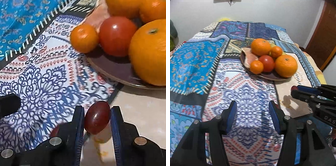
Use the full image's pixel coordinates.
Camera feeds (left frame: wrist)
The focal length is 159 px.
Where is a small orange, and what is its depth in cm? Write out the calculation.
Position in the image: (84, 38)
Edge pixels: (78, 25), (90, 52)
Size in the image = √((90 - 78)² + (52 - 25)²) = 30 px
Actual size ≈ 3.4 cm
Depth = focal length · actual size / size in the image = 159 · 3.4 / 30 = 18.0 cm
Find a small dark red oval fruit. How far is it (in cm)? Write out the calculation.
Position in the image: (97, 117)
Edge pixels: (95, 134), (99, 100)
Size in the image = √((99 - 95)² + (134 - 100)²) = 34 px
Actual size ≈ 2.6 cm
Depth = focal length · actual size / size in the image = 159 · 2.6 / 34 = 12.2 cm
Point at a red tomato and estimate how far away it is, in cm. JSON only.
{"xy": [117, 36], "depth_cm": 16.5}
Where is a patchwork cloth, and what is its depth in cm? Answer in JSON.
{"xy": [39, 82], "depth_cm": 19.8}
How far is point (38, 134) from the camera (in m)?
0.15
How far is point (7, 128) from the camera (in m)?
0.16
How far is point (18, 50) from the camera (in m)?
0.24
